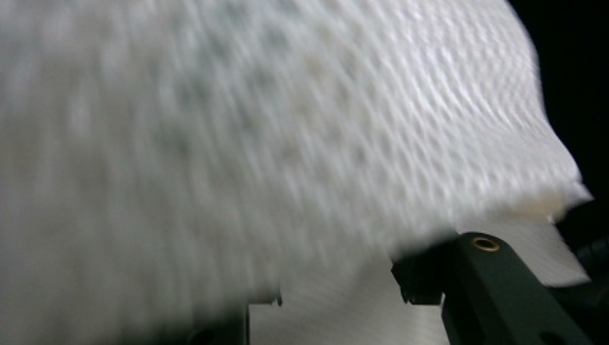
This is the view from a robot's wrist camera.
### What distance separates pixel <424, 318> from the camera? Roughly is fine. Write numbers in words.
One hundred seventy-two millimetres

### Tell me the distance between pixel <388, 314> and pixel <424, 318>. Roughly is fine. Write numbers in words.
Twenty-seven millimetres

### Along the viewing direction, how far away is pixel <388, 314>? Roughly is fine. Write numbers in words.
One hundred sixty millimetres

